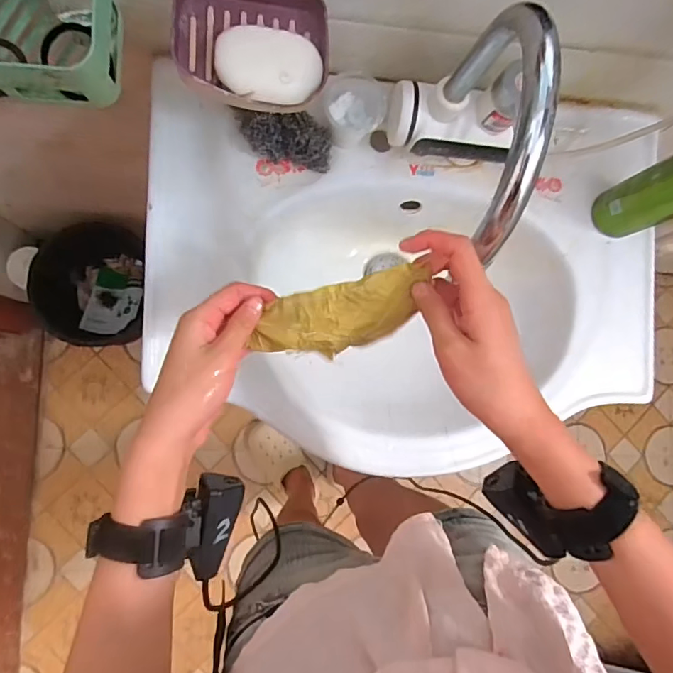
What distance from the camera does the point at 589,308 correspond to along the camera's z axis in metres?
0.598

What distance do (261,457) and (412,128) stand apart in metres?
0.955

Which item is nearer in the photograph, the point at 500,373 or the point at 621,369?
the point at 500,373

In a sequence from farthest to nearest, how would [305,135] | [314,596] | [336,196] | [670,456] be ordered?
[670,456] → [336,196] → [305,135] → [314,596]

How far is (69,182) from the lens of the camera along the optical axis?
0.901 meters

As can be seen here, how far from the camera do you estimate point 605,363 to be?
597 millimetres

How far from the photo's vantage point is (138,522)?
0.997 ft

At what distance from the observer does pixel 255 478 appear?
4.191 ft

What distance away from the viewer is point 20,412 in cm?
119.9

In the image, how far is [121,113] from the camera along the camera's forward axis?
2.578 ft

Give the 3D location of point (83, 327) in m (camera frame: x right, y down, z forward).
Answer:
(-0.578, -0.020, 1.124)

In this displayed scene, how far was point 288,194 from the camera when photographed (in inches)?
21.88

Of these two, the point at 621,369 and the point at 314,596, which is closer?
the point at 314,596

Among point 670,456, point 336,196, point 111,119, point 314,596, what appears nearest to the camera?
point 314,596

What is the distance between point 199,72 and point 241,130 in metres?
0.097

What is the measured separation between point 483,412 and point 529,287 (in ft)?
1.231

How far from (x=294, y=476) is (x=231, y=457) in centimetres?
19.2

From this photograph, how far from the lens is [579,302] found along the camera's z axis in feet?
1.963

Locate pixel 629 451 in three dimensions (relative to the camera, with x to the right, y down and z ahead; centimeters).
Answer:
(85.1, 33.3, 142.7)

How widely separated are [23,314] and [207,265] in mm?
884

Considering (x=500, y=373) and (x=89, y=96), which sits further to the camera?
(x=89, y=96)

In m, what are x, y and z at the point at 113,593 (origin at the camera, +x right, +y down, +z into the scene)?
(-0.132, 0.152, 0.290)

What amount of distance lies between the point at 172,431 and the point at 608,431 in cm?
145.2
